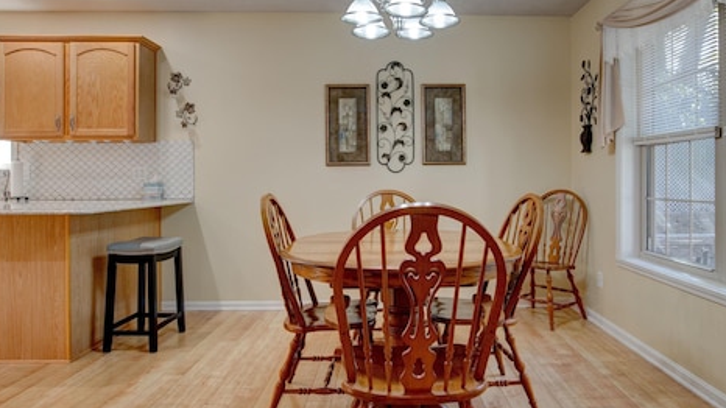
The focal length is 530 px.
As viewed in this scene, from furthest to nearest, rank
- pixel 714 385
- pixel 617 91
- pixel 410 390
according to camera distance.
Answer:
1. pixel 617 91
2. pixel 714 385
3. pixel 410 390

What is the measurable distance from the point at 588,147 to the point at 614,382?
1.85 metres

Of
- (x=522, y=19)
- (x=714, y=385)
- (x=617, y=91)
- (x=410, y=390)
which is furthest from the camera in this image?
(x=522, y=19)

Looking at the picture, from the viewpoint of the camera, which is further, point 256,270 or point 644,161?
point 256,270

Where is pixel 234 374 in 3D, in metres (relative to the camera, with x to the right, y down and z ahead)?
(-0.68, 0.91, 2.89)

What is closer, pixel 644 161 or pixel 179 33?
pixel 644 161

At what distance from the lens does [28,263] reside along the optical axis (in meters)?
3.12

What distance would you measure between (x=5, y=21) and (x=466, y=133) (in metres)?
3.80

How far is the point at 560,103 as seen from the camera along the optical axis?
4.24 m

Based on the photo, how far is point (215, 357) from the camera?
3.17 m

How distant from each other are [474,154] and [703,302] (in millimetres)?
2141

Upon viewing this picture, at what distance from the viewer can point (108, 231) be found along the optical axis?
355cm

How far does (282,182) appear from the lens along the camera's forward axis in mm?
4285

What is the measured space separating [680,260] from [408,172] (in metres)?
2.06

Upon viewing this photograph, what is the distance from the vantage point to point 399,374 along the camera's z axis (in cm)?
164

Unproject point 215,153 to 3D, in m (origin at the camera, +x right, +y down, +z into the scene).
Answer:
(-1.18, -0.41, 4.29)

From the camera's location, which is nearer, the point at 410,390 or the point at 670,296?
the point at 410,390

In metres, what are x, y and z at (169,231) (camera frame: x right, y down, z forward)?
(-1.55, 0.22, 4.33)

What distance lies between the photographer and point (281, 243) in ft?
8.23

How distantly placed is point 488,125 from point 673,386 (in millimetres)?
2360

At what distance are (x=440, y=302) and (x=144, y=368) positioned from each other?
172 centimetres

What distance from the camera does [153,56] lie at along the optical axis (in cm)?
422

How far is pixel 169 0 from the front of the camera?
13.1 ft
